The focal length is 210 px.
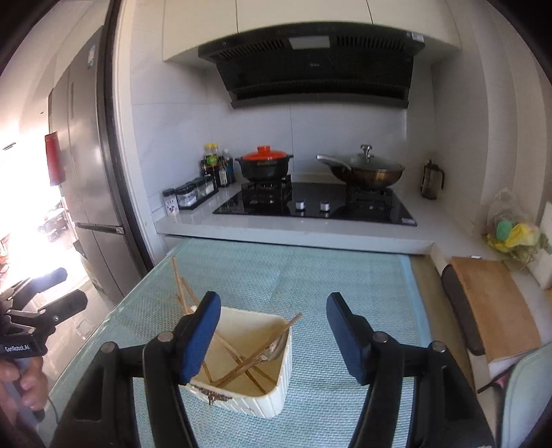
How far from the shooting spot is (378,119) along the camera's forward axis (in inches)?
33.07

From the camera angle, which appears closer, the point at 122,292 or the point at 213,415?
the point at 213,415

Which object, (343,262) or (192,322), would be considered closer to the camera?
(192,322)

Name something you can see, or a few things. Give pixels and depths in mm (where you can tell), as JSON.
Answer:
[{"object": "box", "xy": [276, 383]}, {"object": "metal spoon", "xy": [276, 348], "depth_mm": 260}, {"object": "cutting board", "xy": [493, 306]}, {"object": "red-lidded pot", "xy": [264, 165], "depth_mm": 800}, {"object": "chopsticks", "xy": [181, 294]}, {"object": "lidded wok", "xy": [365, 170], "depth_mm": 637}]

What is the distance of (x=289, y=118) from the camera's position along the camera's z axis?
0.97 meters

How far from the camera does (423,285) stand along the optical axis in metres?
0.45

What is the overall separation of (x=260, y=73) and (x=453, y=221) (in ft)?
3.37

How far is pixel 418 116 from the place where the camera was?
2.465 ft

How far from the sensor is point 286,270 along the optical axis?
55.9 cm

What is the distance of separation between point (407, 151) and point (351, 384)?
107.2cm

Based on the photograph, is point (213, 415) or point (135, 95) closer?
point (213, 415)

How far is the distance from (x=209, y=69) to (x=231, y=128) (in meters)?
0.42

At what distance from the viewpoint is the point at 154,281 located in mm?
547

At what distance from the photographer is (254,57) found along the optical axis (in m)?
0.67

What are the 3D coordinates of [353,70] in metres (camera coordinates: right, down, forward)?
(0.344, -0.714, 0.637)

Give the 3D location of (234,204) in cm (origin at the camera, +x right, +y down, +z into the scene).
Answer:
(-15.3, -13.6, 84.4)

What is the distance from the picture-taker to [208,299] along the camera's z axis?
0.10 meters

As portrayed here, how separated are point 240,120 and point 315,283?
3.174 feet
